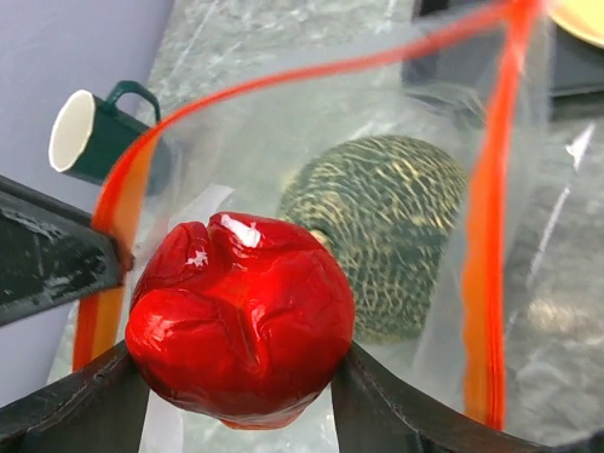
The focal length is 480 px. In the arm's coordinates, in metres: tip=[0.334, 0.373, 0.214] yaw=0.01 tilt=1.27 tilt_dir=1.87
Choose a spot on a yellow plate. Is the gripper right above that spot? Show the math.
Yellow plate: at (603, 23)
Going straight down, the gripper lands at: (239, 347)
Error right in the image ≈ 0.104 m
Error up in the image ≈ 0.195 m
Image right, in the arm's axes = (cos(yaw), sin(yaw)) = (cos(0.01), sin(0.01)) = (1.000, 0.010)
Image up, in the arm's axes = (-sin(yaw), cos(yaw)) = (-0.010, 1.000)
Move = error right * image right + error up * image up = 0.104 * (1.000, 0.010) + 0.195 * (-0.010, 1.000) = (0.102, 0.196) m
Goal = tip + move = (0.334, 0.373) + (0.102, 0.196) = (0.436, 0.569) m
Distance to move = sqrt(0.102^2 + 0.196^2) = 0.221 m
Lined up (within 0.02 m)? 0.221 >= 0.02, so no
